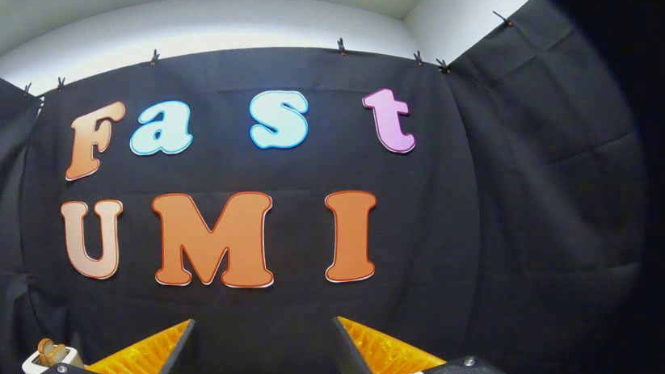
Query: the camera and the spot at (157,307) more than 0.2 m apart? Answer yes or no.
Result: Yes
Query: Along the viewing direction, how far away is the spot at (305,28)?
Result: It's roughly 1.063 m from the lens.
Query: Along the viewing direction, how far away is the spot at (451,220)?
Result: Approximately 0.911 m.
